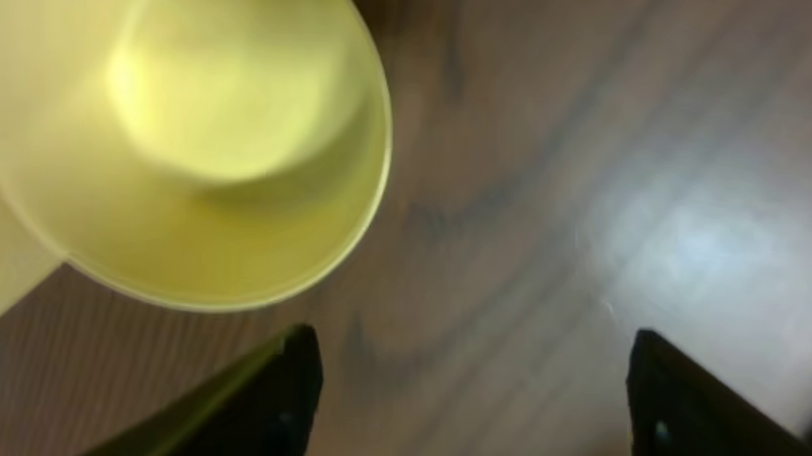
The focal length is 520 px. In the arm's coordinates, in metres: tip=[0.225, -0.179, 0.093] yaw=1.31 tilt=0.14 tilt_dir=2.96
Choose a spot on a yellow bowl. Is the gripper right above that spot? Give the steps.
Yellow bowl: pixel (176, 94)
Going straight down, the gripper lands at: (471, 189)
Offset right in the picture ≈ -0.107 m
Offset up in the picture ≈ 0.035 m
Picture right, in the arm's axes = (cos(yaw), sin(yaw)) = (cos(1.31), sin(1.31)) = (0.258, 0.966)
Picture up, in the arm's axes = (-sin(yaw), cos(yaw)) = (-0.966, 0.258)
Move = offset right × picture right + offset up × picture up = -0.107 × (0.258, 0.966) + 0.035 × (-0.966, 0.258) = (-0.061, -0.094) m
Goal = tip + move = (0.225, -0.179) + (-0.061, -0.094) = (0.164, -0.273) m
Distance to move = √((-0.061)² + (-0.094)²) = 0.112 m
Lined up (within 0.02 m)? 0.112 ≥ 0.02, so no
